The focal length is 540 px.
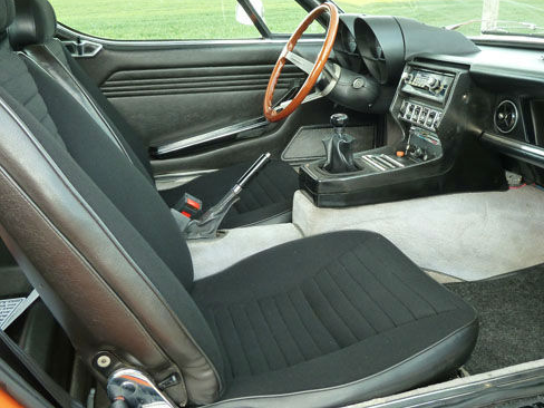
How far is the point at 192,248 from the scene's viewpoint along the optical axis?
165 cm

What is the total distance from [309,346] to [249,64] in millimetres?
1808

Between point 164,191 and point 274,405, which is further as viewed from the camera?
point 164,191

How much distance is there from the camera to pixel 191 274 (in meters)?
1.30

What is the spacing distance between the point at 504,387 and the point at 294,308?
0.47m

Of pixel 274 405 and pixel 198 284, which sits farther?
pixel 198 284

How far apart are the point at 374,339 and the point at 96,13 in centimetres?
319

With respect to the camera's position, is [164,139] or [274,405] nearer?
[274,405]

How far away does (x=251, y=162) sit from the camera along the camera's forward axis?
2607mm

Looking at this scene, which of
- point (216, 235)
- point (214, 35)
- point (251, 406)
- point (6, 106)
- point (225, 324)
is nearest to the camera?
point (6, 106)

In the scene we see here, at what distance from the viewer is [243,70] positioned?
2627 mm

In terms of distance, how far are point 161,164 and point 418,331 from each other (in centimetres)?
180

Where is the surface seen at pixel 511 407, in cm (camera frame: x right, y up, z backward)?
(43, -36, -95)

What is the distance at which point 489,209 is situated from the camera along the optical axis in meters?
1.85

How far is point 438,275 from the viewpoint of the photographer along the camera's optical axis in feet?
6.21

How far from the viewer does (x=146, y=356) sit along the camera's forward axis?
0.83 metres

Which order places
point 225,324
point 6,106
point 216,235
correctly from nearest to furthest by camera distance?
point 6,106 < point 225,324 < point 216,235

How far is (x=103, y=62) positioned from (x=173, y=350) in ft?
6.67

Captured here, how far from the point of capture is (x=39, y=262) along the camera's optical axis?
74cm

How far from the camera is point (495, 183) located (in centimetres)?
186

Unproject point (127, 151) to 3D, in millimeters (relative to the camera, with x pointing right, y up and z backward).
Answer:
(-426, 158, -1627)

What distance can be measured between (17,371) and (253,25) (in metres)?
2.28

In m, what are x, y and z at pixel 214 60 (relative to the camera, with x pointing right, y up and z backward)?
(-0.27, 0.69, -2.59)
